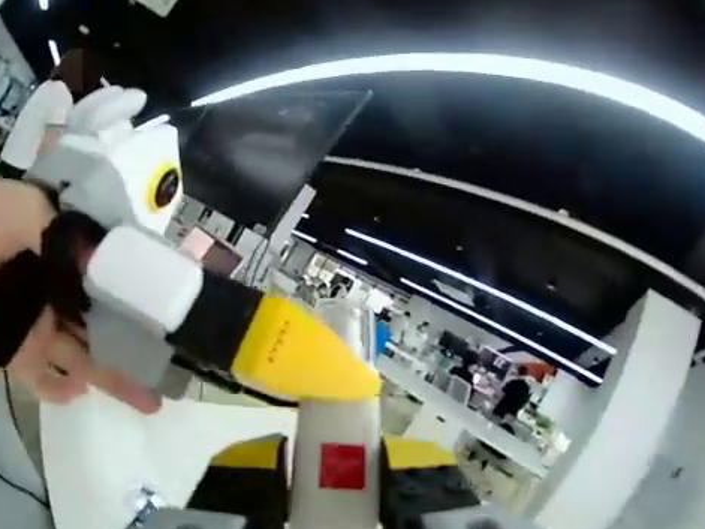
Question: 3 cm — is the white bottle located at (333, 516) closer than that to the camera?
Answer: No

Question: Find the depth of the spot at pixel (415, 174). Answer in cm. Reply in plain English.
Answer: In this image, the depth of the spot at pixel (415, 174) is roughly 322.6 cm.

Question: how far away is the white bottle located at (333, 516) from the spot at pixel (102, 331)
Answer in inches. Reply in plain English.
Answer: A string stretched from the spot at pixel (102, 331) to the white bottle located at (333, 516) would measure 3.7 in.

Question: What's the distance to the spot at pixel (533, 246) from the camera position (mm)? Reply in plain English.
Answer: The spot at pixel (533, 246) lies at roughly 3217 mm from the camera.

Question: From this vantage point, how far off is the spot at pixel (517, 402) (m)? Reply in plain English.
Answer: The camera sees the spot at pixel (517, 402) at a depth of 3.376 m.

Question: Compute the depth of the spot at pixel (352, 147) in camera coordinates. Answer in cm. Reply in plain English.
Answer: Seen from the camera, the spot at pixel (352, 147) lies at a depth of 359.1 cm.

